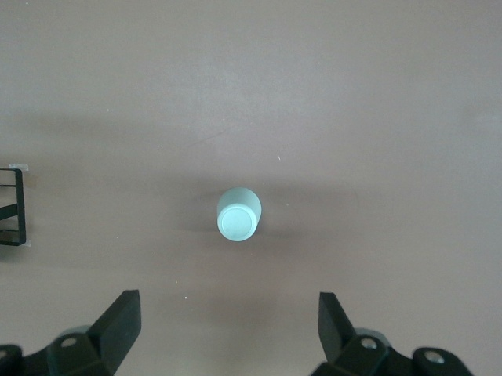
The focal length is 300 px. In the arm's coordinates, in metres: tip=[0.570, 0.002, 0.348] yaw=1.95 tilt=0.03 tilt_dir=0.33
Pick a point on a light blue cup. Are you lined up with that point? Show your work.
Light blue cup: pixel (239, 207)
Where the gripper would land: (243, 203)
Offset right in the image ≈ -0.006 m
Offset up in the image ≈ -0.003 m
Image right, in the arm's axes = (cos(yaw), sin(yaw)) = (cos(1.95), sin(1.95)) = (-0.370, 0.929)
Image up, in the arm's axes = (-sin(yaw), cos(yaw)) = (-0.929, -0.370)
Move = offset right × image right + offset up × image up = -0.006 × (-0.370, 0.929) + (-0.003) × (-0.929, -0.370) = (0.005, -0.004) m
New position = tip + move = (0.570, 0.002) + (0.005, -0.004) = (0.575, -0.002) m
Length of the move = √(0.005² + (-0.004)²) = 0.006 m
Lined up (within 0.02 m)? 0.006 < 0.02, so yes
